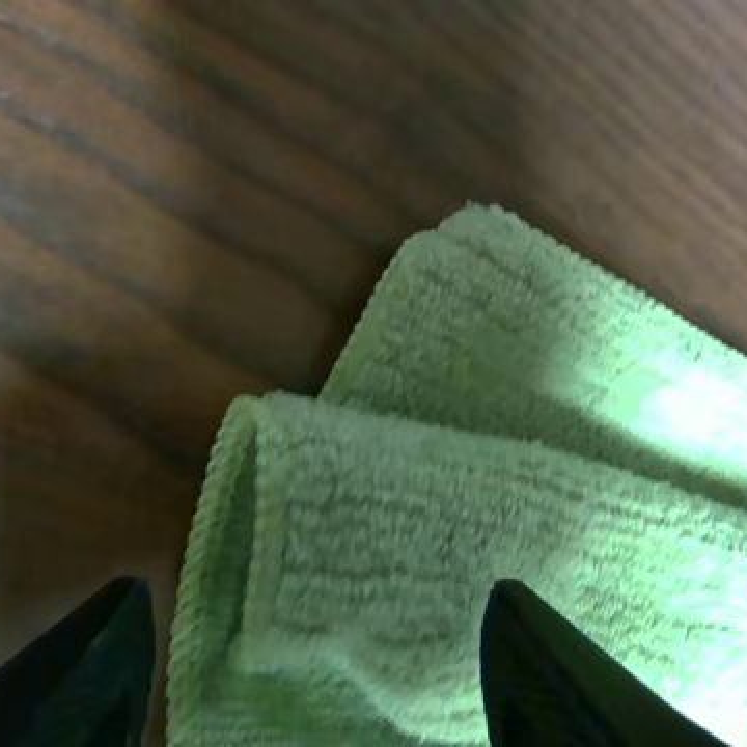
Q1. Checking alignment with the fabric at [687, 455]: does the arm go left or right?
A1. Right.

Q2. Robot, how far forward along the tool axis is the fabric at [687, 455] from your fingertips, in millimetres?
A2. 54 millimetres.

